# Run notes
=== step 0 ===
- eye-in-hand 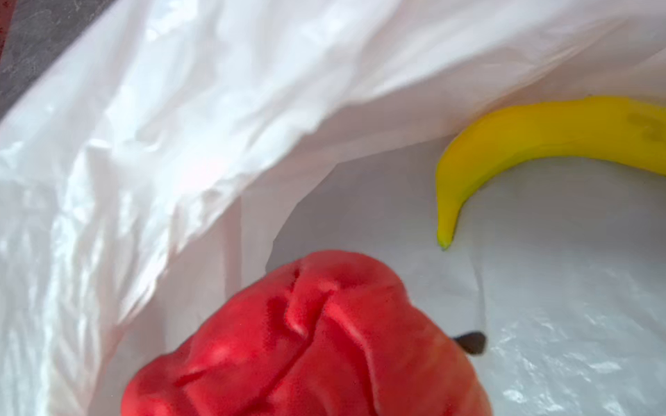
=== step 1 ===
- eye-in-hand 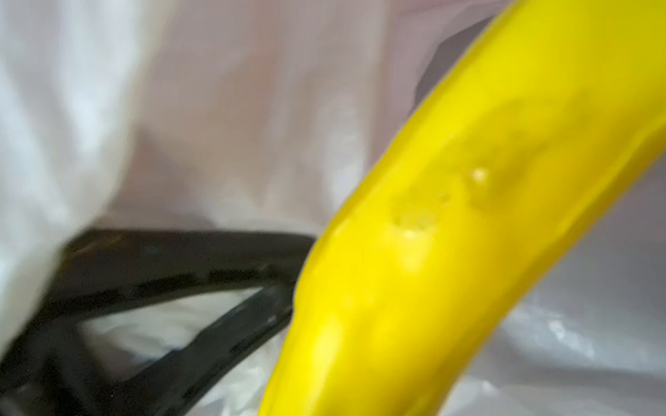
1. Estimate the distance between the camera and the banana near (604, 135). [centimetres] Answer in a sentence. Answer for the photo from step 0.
Along the camera's viewing axis, the banana near (604, 135) is 24.7 centimetres out.
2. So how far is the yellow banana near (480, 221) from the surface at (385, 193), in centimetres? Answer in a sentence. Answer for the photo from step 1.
The segment joining the yellow banana near (480, 221) and the surface at (385, 193) has a length of 1.3 centimetres.
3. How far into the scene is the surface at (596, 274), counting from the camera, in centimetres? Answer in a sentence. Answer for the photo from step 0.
The surface at (596, 274) has a depth from the camera of 26.2 centimetres.
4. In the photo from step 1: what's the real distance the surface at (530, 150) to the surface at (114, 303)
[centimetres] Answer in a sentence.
Taking depth into account, the surface at (530, 150) and the surface at (114, 303) are 8.2 centimetres apart.
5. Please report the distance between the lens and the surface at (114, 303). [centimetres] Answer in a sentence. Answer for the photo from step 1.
The camera sees the surface at (114, 303) at a depth of 9.4 centimetres.
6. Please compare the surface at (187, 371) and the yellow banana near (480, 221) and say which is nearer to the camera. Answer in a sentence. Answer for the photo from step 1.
The surface at (187, 371) and the yellow banana near (480, 221) differ in depth, and the closer of them is the yellow banana near (480, 221).
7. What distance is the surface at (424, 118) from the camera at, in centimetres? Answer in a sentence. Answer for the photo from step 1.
The camera sees the surface at (424, 118) at a depth of 6.5 centimetres.
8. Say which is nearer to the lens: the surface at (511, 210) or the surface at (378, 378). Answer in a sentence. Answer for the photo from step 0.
From the camera's viewpoint, the closer of the surface at (511, 210) and the surface at (378, 378) is the surface at (378, 378).
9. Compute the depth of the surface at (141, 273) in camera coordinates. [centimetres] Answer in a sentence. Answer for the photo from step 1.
The surface at (141, 273) sits 9.8 centimetres from the camera.
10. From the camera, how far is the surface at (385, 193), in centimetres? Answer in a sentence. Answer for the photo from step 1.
The distance from the camera to the surface at (385, 193) is 6.3 centimetres.
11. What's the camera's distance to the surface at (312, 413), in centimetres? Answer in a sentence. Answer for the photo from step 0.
The distance between the lens and the surface at (312, 413) is 7.1 centimetres.
